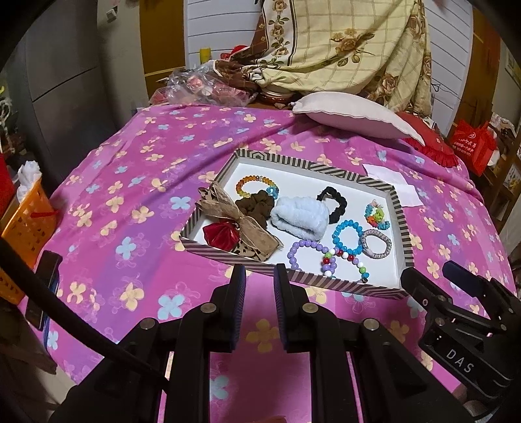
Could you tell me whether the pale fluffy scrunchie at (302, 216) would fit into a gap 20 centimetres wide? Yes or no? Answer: Yes.
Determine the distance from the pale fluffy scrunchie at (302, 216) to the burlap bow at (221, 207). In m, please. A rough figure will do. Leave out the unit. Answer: 0.11
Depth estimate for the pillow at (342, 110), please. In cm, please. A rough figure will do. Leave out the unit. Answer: 44
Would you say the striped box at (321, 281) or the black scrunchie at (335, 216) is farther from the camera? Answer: black scrunchie
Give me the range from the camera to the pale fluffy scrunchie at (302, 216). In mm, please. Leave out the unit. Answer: 276
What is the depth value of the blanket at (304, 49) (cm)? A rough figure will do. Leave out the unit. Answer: 67
